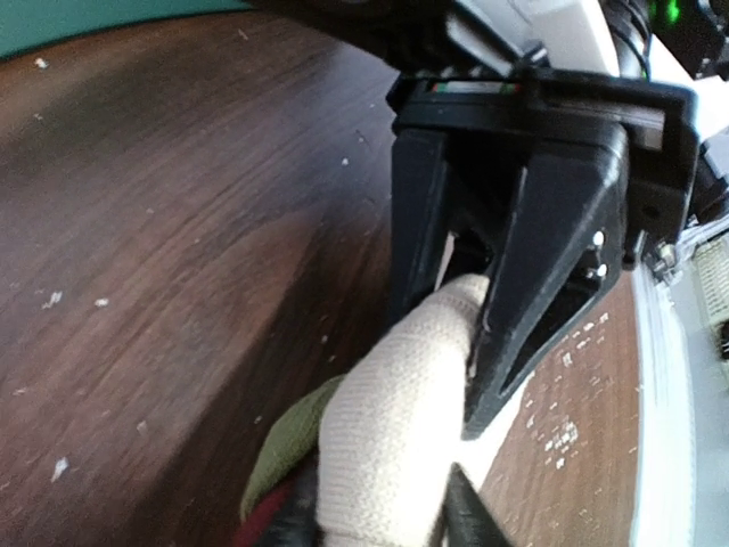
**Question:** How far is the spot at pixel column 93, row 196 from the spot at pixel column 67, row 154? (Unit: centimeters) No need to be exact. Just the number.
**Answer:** 2

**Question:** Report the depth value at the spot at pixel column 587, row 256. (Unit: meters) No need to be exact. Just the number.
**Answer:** 0.10

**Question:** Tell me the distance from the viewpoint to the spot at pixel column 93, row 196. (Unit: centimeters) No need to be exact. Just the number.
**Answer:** 10

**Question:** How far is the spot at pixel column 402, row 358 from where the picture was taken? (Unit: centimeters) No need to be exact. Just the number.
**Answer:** 8

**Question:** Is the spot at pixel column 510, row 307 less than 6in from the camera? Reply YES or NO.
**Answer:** YES

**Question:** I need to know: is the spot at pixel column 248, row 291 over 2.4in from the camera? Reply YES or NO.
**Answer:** YES

